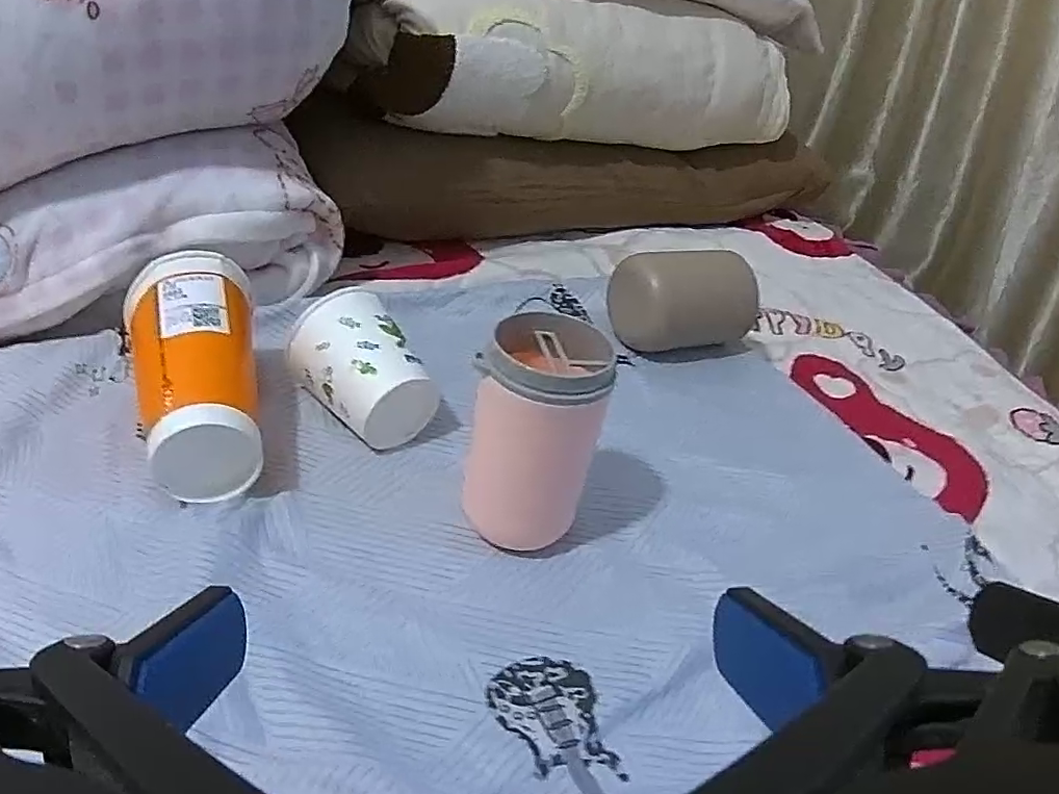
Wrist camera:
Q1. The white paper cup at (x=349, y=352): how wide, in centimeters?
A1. 6.1 cm.

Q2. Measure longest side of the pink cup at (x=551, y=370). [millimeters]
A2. 121 mm.

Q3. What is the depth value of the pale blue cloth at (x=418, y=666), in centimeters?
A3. 33.9 cm.

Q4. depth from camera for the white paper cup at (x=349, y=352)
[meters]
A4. 0.442 m.

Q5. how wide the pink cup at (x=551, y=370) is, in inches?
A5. 2.3 in.

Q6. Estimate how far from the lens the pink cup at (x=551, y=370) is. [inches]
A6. 14.1 in.

